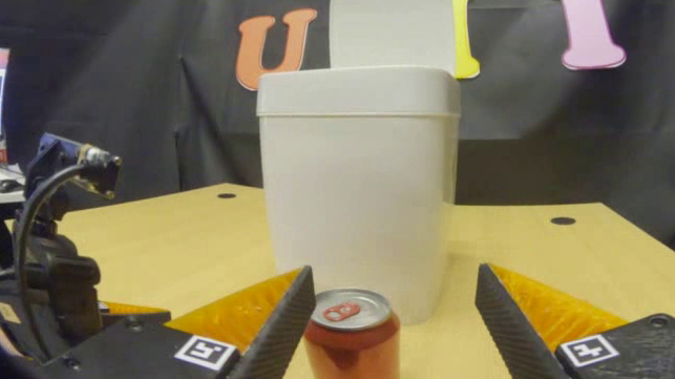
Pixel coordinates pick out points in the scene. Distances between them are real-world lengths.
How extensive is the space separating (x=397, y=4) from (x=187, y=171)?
1.106 m

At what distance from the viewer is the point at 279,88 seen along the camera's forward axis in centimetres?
31.8

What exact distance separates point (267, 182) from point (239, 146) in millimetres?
814

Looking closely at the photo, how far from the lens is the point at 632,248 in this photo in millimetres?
405

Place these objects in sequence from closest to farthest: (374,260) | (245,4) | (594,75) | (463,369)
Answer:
(463,369), (374,260), (594,75), (245,4)

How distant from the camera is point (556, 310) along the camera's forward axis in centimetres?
9.7

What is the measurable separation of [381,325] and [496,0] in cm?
85.0

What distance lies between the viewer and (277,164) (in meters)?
0.347

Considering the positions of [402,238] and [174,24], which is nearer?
[402,238]

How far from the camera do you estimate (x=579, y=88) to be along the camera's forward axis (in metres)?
0.596

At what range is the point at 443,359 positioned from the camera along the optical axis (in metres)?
0.289

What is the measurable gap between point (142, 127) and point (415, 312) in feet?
3.838

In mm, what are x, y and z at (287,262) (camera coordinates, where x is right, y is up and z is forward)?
(-61, -99, 386)

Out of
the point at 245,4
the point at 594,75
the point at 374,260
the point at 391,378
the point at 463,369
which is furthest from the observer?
the point at 245,4

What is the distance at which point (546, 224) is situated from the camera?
59.9cm

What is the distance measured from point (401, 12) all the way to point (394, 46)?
2.35 inches

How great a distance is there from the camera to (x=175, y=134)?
1.212 metres

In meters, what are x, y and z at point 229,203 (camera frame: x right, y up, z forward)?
(-0.295, -0.051, 0.885)

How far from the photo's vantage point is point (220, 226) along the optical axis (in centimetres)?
70.5

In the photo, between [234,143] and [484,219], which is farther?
[234,143]

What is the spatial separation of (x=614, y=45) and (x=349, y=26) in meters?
0.638

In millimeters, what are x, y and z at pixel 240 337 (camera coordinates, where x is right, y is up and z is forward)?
(-35, -59, 103)
